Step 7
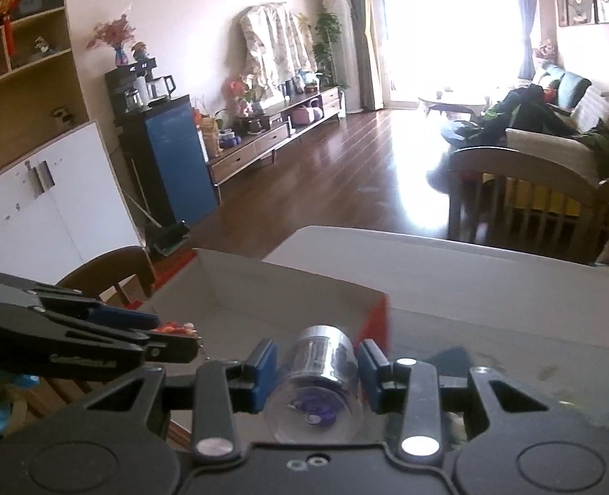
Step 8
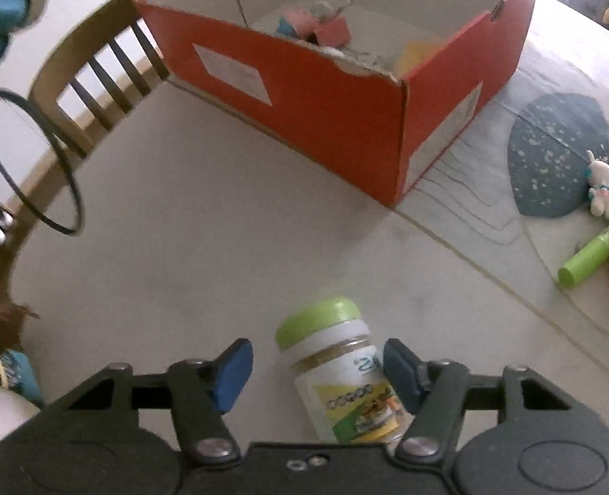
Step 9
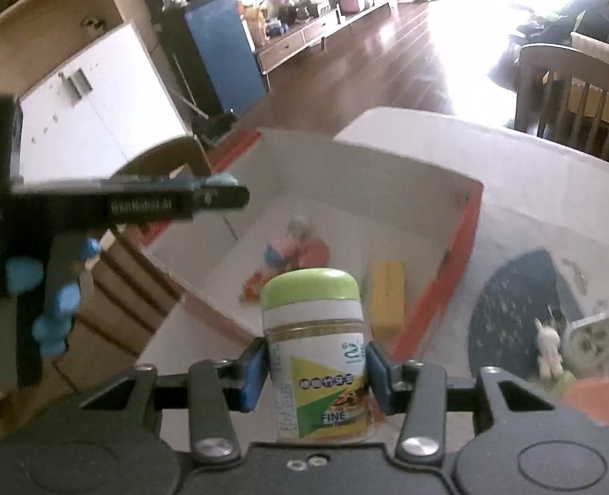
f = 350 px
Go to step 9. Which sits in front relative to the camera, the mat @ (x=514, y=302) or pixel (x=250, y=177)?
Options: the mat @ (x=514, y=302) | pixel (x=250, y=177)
the mat @ (x=514, y=302)
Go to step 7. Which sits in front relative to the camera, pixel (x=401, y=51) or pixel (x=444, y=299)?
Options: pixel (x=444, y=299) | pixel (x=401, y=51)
pixel (x=444, y=299)
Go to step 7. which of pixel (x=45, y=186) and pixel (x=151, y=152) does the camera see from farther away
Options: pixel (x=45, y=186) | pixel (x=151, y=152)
pixel (x=151, y=152)
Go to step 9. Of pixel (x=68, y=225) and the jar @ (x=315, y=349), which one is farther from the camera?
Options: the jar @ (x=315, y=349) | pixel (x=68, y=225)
pixel (x=68, y=225)
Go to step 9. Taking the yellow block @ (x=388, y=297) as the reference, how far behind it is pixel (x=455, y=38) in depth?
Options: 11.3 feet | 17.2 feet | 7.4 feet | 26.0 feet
7.4 feet
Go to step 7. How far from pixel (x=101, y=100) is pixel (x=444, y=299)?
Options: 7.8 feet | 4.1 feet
7.8 feet
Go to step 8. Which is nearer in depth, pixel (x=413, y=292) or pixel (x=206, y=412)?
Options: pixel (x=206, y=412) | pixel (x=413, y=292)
pixel (x=206, y=412)
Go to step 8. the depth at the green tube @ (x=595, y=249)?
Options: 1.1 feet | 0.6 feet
0.6 feet
